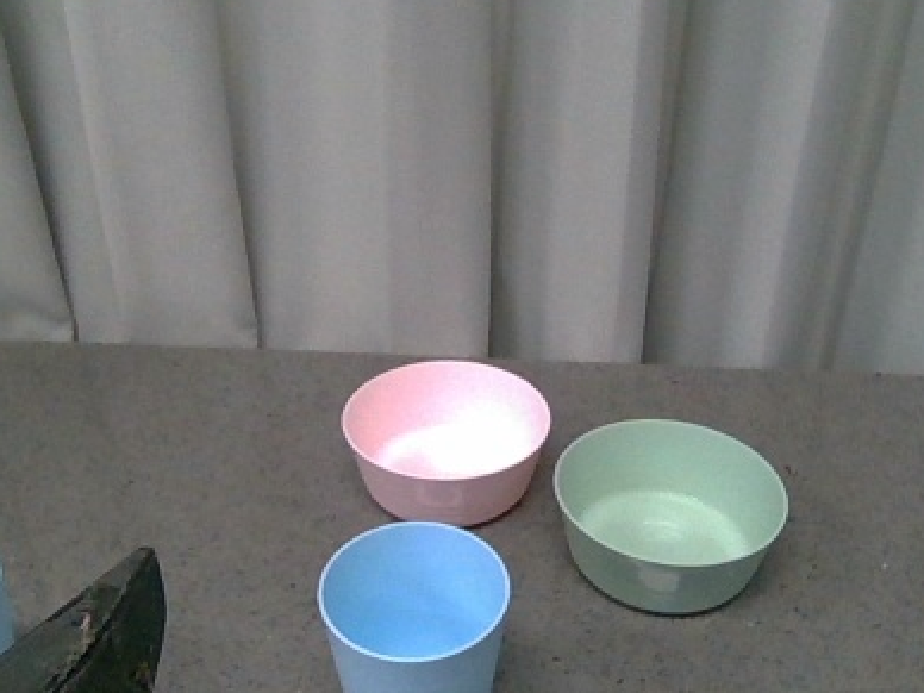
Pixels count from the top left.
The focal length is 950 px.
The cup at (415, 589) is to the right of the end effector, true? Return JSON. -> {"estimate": false}
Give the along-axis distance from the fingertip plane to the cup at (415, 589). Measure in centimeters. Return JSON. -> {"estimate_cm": 24}
